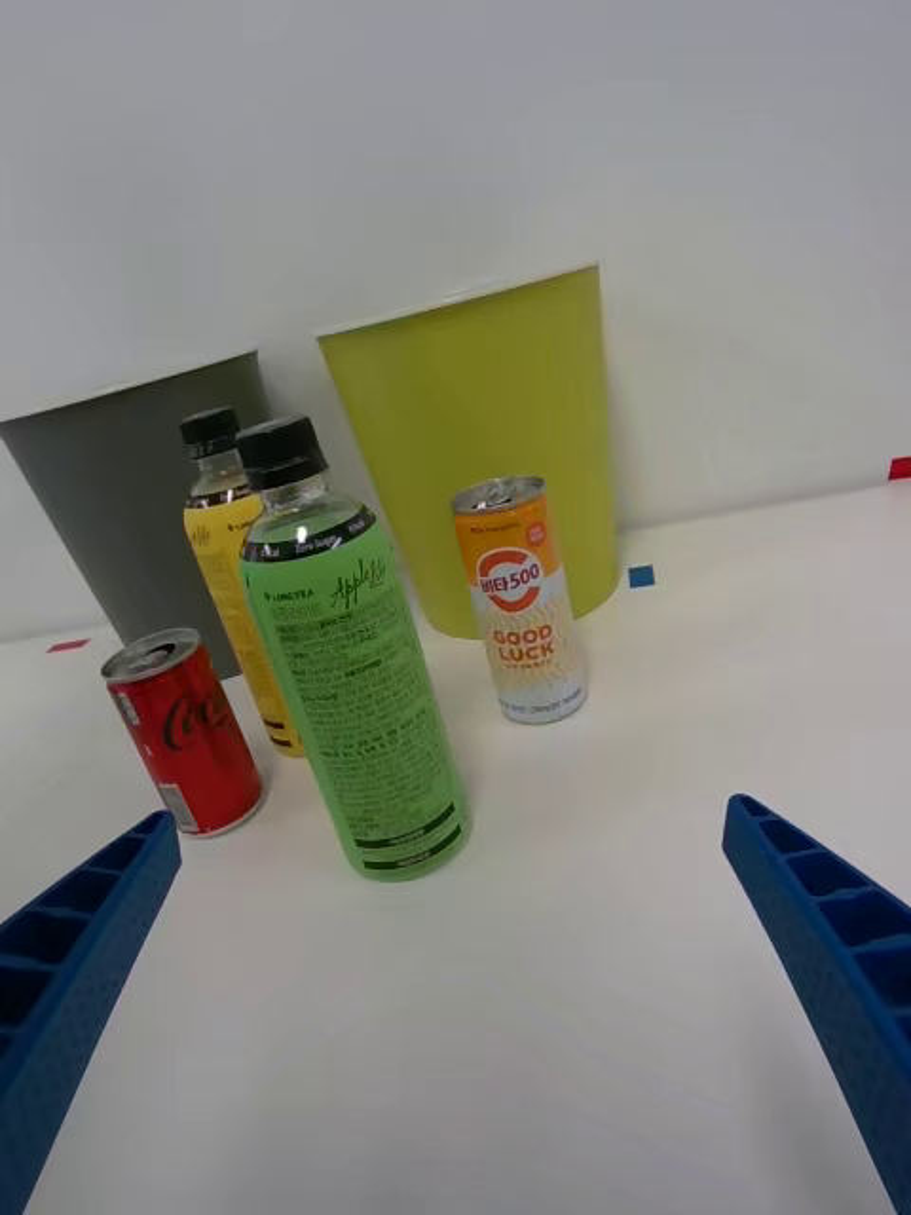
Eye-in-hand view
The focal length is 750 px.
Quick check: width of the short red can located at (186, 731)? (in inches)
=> Approx. 2.0 inches.
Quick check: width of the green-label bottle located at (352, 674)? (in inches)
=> Approx. 2.4 inches.
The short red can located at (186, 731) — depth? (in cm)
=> Approx. 38.0 centimetres.
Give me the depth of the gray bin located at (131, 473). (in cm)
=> Approx. 50.4 centimetres.
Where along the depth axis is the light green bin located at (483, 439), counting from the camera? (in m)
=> Approx. 0.467 metres.
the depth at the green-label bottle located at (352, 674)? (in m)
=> Approx. 0.294 metres.
